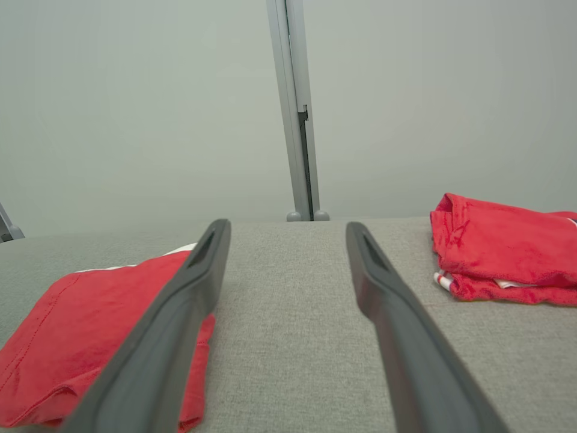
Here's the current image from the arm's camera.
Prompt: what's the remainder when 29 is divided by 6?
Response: The remainder is 5, since 6 times 4 is 24.

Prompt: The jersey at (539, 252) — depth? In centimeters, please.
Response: 26.7 cm

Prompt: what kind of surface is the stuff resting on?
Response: grey fabric-like tabletop

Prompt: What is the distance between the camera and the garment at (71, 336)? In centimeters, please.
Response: 21.6 cm

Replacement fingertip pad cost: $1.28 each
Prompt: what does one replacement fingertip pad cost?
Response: $1.28

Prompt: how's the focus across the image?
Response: The gripper fingers up close are blurry, while the surface and the things on it look reasonably sharp.

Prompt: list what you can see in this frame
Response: Two folded red cloth items with white edging, two gripper fingers, a metal post and a pale backdrop.

